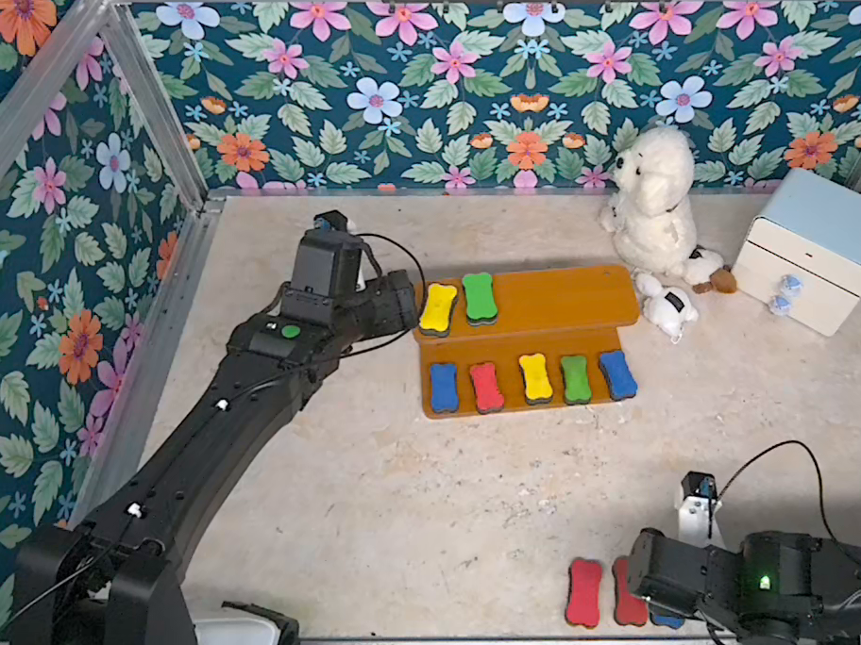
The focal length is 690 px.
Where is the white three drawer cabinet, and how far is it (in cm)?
(835, 240), 96.7 cm
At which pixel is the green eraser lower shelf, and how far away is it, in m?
(577, 390), 0.947 m
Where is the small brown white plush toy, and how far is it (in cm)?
(704, 271), 109.1 cm
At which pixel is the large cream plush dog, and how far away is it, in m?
(651, 210), 0.990 m
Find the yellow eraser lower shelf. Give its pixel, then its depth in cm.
(538, 385), 95.8 cm
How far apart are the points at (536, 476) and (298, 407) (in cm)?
42.6
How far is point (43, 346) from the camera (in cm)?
88.1
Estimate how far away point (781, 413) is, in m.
0.965
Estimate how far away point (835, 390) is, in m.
0.988
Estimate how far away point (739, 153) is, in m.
1.215
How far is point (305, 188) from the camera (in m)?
1.268
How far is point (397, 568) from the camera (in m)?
0.839
